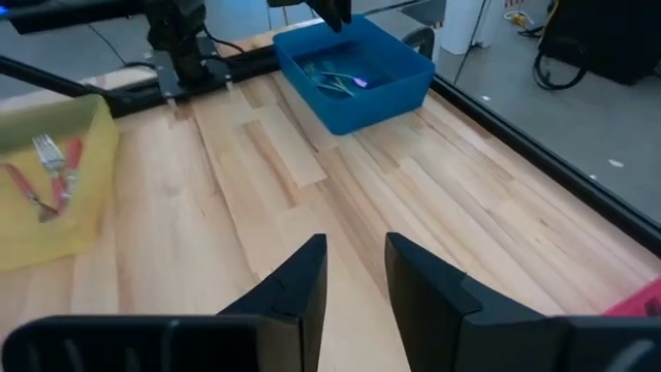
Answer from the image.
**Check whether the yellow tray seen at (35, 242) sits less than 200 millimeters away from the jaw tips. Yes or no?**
no

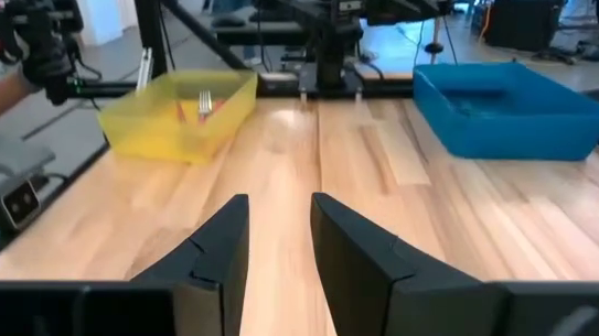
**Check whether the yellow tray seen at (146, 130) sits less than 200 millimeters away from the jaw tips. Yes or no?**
no

